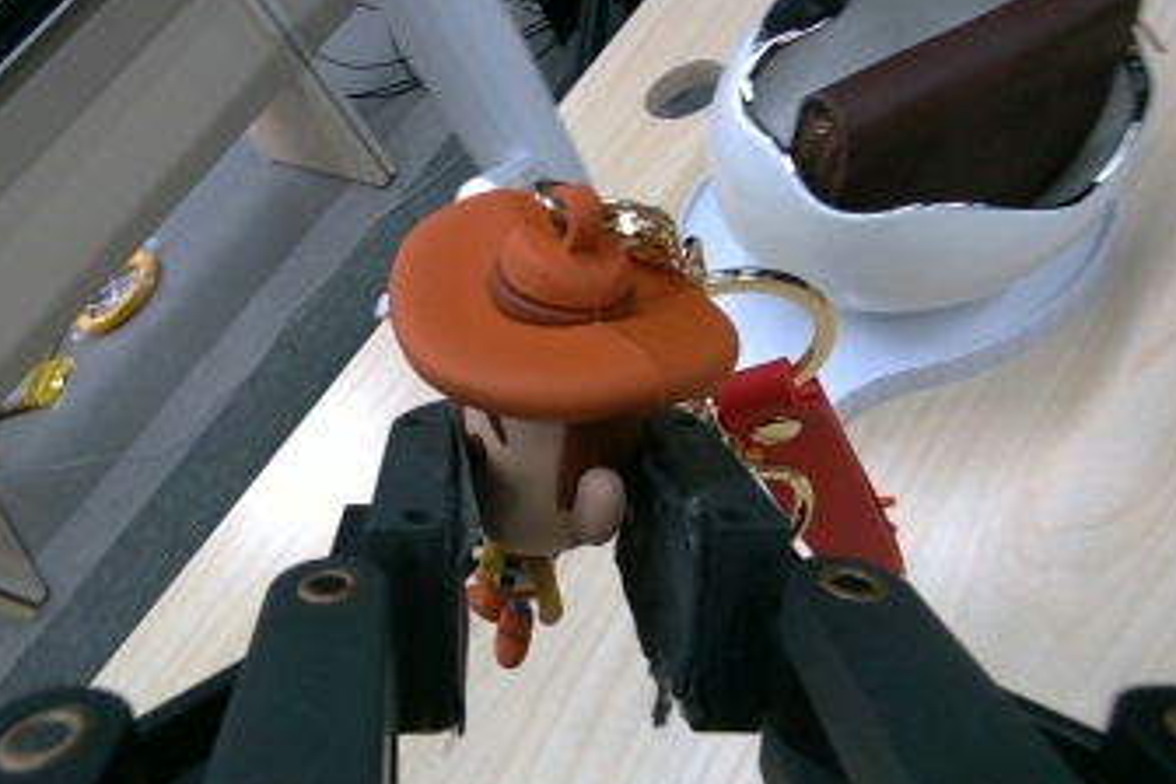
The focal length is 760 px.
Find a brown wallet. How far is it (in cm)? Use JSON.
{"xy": [953, 124], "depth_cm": 23.0}
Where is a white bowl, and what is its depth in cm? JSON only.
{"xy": [908, 260], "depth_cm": 24.1}
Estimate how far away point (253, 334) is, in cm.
191.5
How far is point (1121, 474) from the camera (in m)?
0.24
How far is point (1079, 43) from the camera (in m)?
0.23
